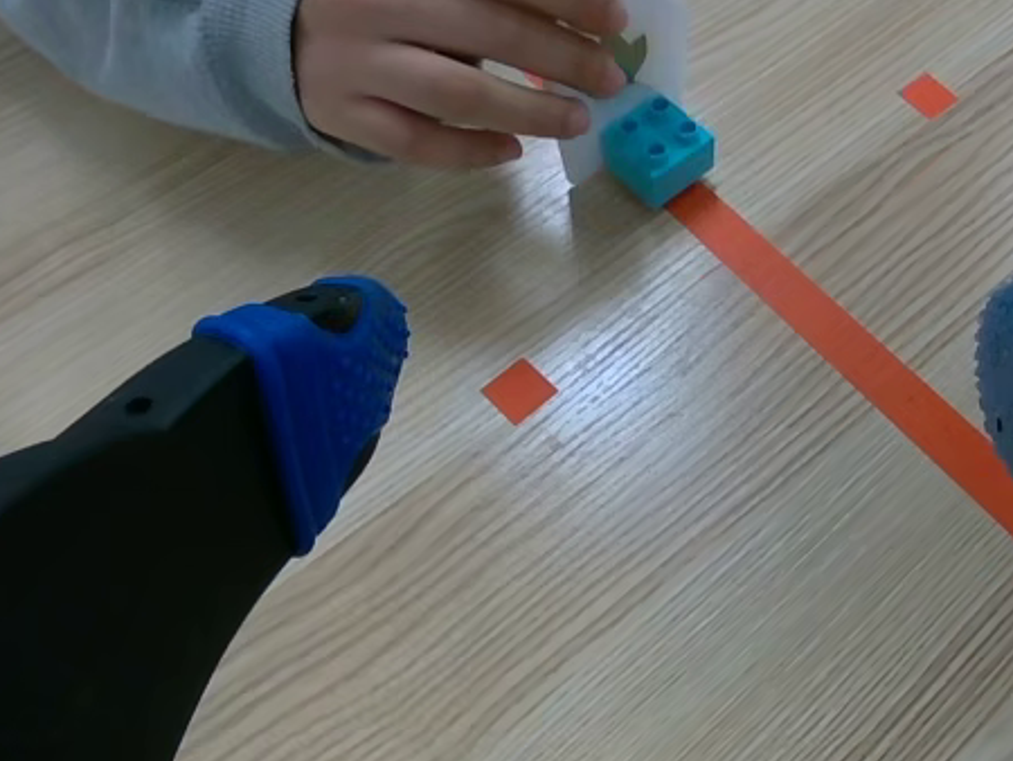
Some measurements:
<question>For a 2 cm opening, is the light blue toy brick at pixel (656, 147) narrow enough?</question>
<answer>no</answer>
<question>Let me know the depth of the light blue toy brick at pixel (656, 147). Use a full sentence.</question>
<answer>In camera coordinates, the light blue toy brick at pixel (656, 147) has a depth of 34.4 cm.</answer>
